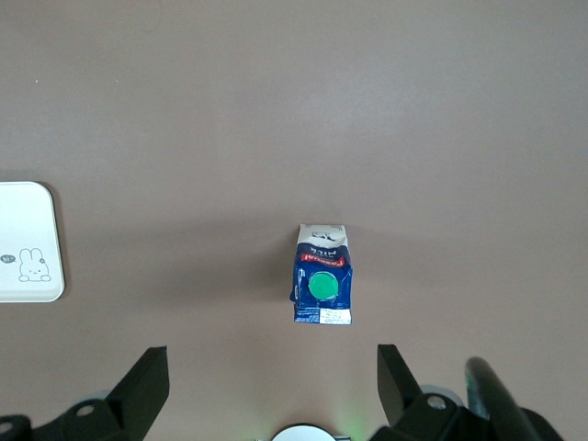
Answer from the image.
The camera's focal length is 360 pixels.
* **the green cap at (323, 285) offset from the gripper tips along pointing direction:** 26.6 cm
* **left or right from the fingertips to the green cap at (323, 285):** right
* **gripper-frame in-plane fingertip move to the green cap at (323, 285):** right by 4.7 cm; down by 4.9 cm
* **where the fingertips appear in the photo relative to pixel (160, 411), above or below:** above
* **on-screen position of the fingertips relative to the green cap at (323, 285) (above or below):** below
